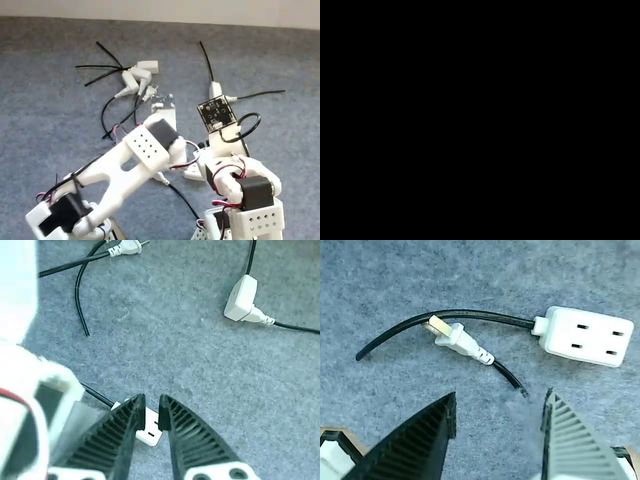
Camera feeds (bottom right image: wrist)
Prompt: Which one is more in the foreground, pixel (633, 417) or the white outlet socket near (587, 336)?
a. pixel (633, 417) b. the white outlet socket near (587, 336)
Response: b. the white outlet socket near (587, 336)

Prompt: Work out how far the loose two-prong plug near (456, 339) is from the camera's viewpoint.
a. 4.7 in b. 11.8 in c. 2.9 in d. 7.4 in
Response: d. 7.4 in

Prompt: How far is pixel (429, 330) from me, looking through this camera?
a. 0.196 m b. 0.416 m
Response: a. 0.196 m

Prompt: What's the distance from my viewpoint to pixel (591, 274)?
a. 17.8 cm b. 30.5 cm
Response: a. 17.8 cm

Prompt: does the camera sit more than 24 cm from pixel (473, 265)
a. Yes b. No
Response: b. No

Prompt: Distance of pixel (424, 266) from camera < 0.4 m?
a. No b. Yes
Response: b. Yes

